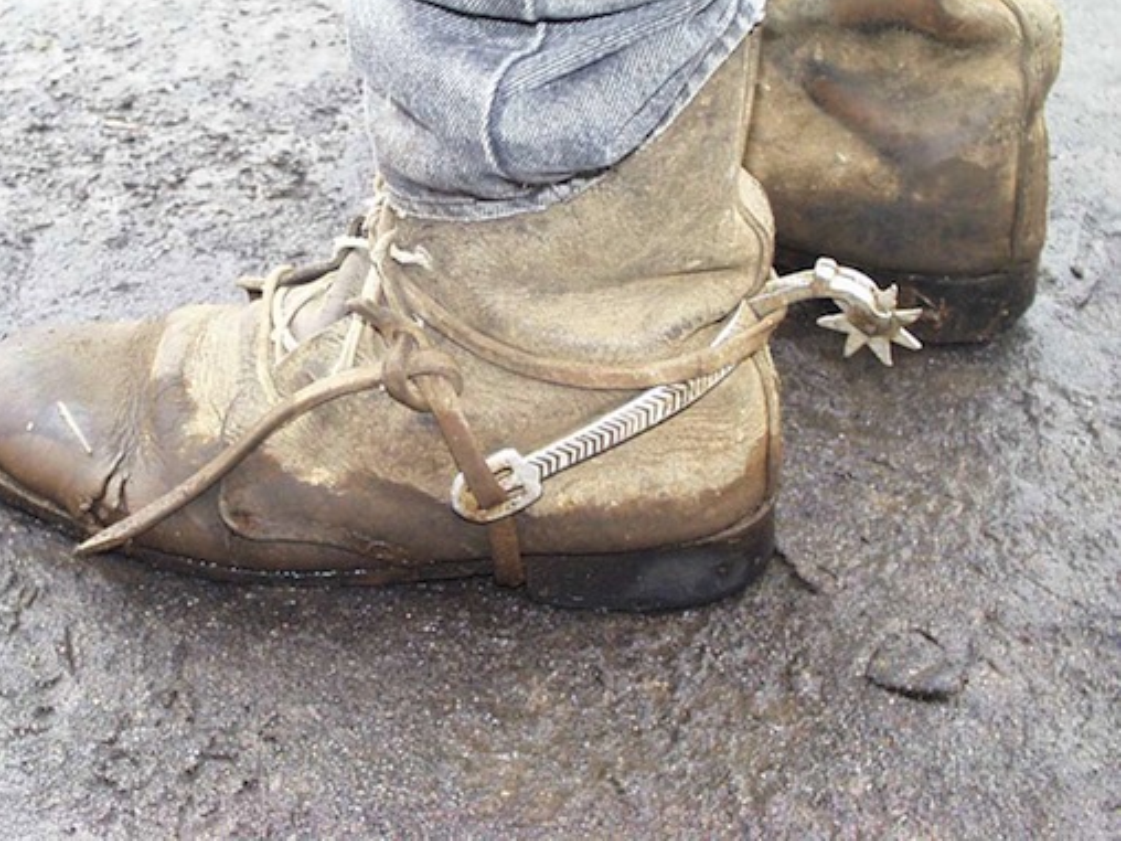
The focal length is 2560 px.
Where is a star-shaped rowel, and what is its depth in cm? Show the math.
Location: (874, 327)
Edge pixels: (817, 323), (914, 323)
Size in pixels = 914 − 817 = 97 px
Actual size ≈ 3.7 cm
Distance from the camera = focal length × actual size / size in pixels = 2560 × 3.7 / 97 = 97.6 cm
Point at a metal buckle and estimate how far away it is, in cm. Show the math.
Location: (510, 482)
Edge pixels: (455, 511), (539, 469)
Size in pixels = √((539 − 455)² + (511 − 469)²) = 94 px
Actual size ≈ 3.4 cm
Distance from the camera = focal length × actual size / size in pixels = 2560 × 3.4 / 94 = 92.6 cm
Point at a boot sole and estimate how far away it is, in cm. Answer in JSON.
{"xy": [543, 572], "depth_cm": 94.7}
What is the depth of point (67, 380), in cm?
98.4
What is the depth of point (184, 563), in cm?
96.0
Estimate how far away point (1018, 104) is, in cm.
104.9
